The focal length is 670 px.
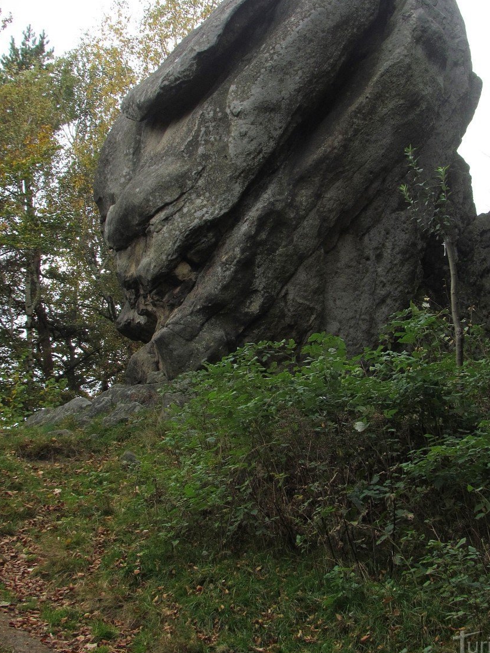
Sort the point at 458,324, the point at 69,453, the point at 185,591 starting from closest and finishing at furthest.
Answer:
1. the point at 185,591
2. the point at 458,324
3. the point at 69,453

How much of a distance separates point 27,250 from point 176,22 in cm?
1105

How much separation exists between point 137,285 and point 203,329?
255 cm

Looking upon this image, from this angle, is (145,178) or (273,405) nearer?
(273,405)

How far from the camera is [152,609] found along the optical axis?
21.3 ft

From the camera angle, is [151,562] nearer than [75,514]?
Yes

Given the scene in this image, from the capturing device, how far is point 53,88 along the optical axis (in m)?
27.0

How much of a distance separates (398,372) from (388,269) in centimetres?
717

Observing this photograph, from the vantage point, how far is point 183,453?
339 inches

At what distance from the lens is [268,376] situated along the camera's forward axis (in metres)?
7.79

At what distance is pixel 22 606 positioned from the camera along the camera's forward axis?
6.76m

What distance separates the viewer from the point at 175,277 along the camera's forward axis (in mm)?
13929

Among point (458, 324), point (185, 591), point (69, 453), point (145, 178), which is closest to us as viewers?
point (185, 591)

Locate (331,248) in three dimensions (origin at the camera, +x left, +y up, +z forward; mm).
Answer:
(-1798, 1618, 13718)

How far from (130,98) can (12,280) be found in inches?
395

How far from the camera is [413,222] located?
1378cm

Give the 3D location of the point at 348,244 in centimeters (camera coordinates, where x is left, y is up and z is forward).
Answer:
(-216, 170, 1375)

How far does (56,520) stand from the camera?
9057 mm

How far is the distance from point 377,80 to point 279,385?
8.19 metres

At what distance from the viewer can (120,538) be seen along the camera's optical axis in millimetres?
8231

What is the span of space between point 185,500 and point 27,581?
5.98ft

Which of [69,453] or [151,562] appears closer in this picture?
[151,562]

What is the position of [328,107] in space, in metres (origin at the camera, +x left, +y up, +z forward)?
(-1.70, 4.49, 13.39)
